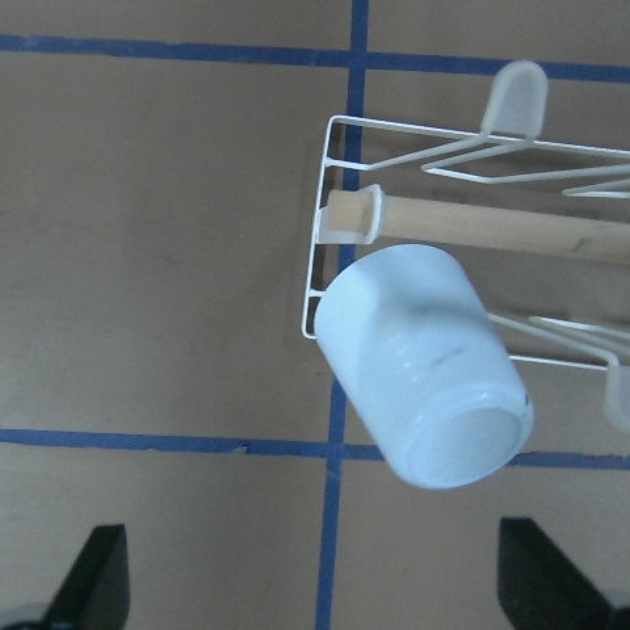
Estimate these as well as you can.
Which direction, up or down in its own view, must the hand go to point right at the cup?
Looks like up.

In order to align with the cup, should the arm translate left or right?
Confirmed: right.

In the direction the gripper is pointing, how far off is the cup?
It's 8.0 cm.

